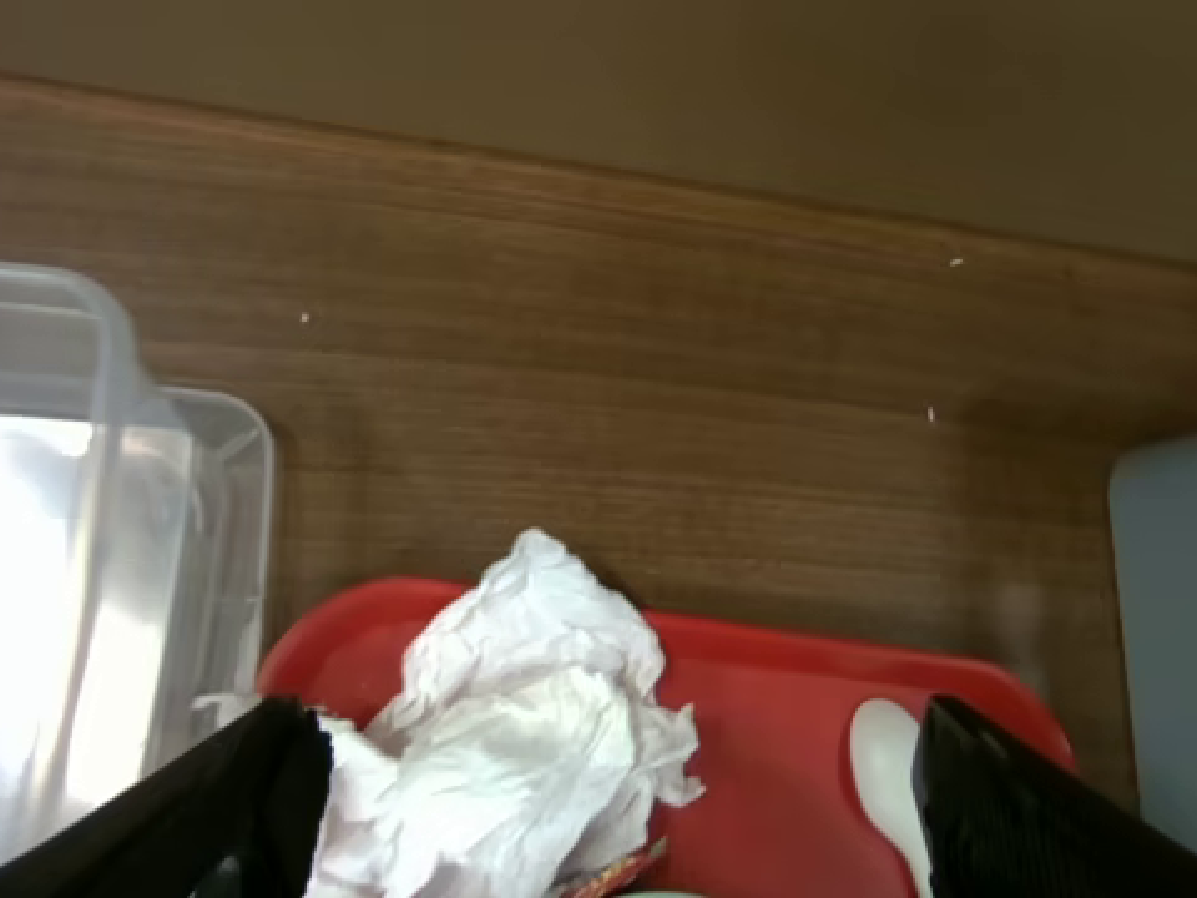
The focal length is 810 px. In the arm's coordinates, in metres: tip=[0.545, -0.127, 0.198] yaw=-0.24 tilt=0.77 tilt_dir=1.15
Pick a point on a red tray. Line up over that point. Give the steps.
Red tray: pixel (774, 836)
Spot straight below the gripper: (522, 712)
Offset right in the picture ~ 0.095 m
Offset up in the picture ~ -0.044 m
Picture right, in the arm's axes = (cos(yaw), sin(yaw)) = (cos(-0.24), sin(-0.24)) = (0.971, -0.238)
Picture up, in the arm's axes = (-sin(yaw), cos(yaw)) = (0.238, 0.971)
Move = offset right * picture right + offset up * picture up = 0.095 * (0.971, -0.238) + (-0.044) * (0.238, 0.971) = (0.082, -0.065) m
Goal = tip + move = (0.545, -0.127) + (0.082, -0.065) = (0.627, -0.192) m
Distance to move = sqrt(0.082**2 + (-0.065)**2) = 0.105 m
Lined up to begin with (within 0.02 m)? 0.105 >= 0.02, so no
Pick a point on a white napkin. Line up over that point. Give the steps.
White napkin: pixel (502, 777)
Spot straight below the gripper: (522, 712)
Offset right in the picture ~ -0.006 m
Offset up in the picture ~ -0.018 m
Picture right, in the arm's axes = (cos(yaw), sin(yaw)) = (cos(-0.24), sin(-0.24)) = (0.971, -0.238)
Picture up, in the arm's axes = (-sin(yaw), cos(yaw)) = (0.238, 0.971)
Move = offset right * picture right + offset up * picture up = -0.006 * (0.971, -0.238) + (-0.018) * (0.238, 0.971) = (-0.010, -0.016) m
Goal = tip + move = (0.545, -0.127) + (-0.010, -0.016) = (0.535, -0.143) m
Distance to move = sqrt((-0.010)**2 + (-0.016)**2) = 0.019 m
Lined up to begin with (within 0.02 m)? 0.019 < 0.02, so yes
